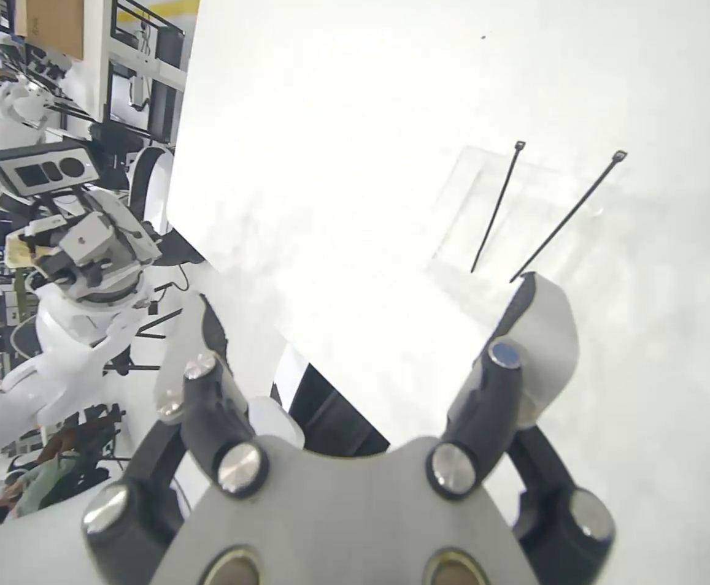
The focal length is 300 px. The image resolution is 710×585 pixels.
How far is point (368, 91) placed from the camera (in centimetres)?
27.4

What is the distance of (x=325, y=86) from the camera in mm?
308

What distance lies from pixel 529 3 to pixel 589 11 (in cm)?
4.1

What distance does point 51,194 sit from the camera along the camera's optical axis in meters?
0.256

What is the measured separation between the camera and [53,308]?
1.129ft

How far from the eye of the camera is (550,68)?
0.606 feet

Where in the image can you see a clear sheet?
(469, 172)

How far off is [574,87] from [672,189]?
0.089 meters

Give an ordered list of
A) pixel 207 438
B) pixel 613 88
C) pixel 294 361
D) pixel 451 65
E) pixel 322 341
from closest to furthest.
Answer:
1. pixel 207 438
2. pixel 613 88
3. pixel 451 65
4. pixel 322 341
5. pixel 294 361

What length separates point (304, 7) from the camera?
1.037 ft

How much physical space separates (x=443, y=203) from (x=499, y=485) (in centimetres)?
23.7

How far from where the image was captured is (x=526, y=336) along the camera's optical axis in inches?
3.22

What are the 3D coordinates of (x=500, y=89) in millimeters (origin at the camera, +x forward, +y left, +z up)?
(204, -113, 157)

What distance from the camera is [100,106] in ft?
3.506

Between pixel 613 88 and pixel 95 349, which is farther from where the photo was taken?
pixel 95 349

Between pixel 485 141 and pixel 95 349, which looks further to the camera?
pixel 95 349

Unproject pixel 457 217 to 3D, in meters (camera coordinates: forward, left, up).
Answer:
(0.233, -0.089, 0.064)

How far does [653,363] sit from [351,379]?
0.241 meters
